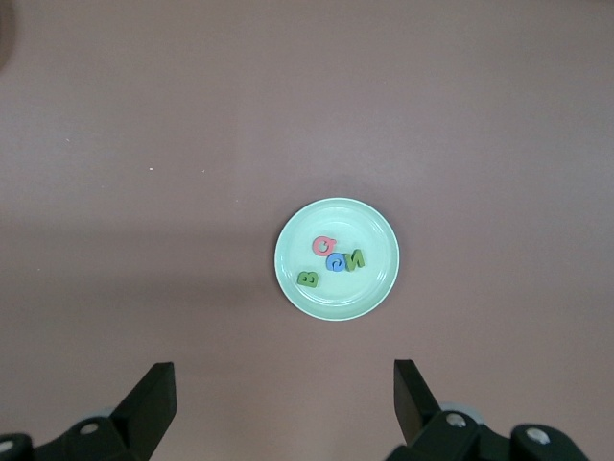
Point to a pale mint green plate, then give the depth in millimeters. (336, 300), 615 mm
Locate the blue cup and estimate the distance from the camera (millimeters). blue cup not visible
